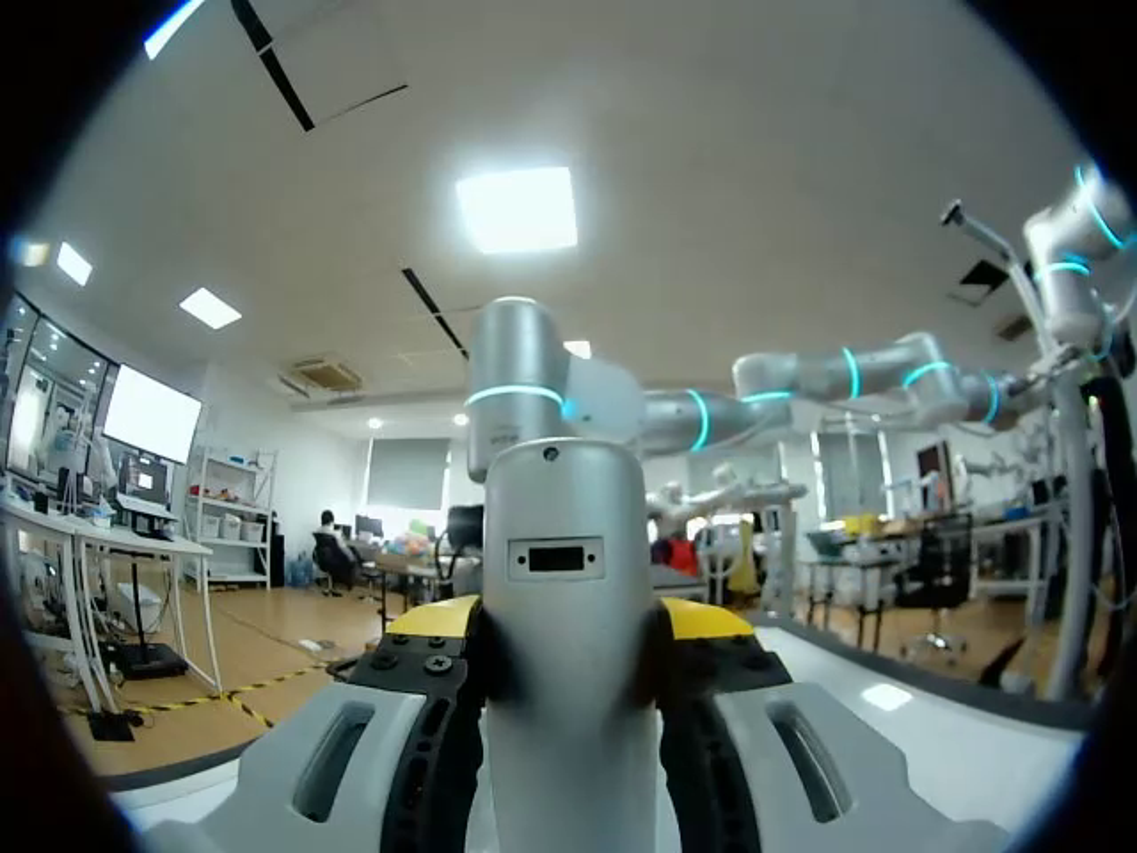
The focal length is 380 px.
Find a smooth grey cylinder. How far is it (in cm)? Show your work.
Position in the image: (519, 356)
Edge pixels: (470, 387), (564, 392)
Span in pixels = sqrt((564 - 470)^2 + (392 - 387)^2) = 94 px
Actual span ≈ 9.5 cm
Distance from the camera = focal length * actual span / span in pixels = 380 * 9.5 / 94 = 38.4 cm
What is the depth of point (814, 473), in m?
4.464
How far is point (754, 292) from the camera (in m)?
2.479
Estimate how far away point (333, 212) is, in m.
1.580
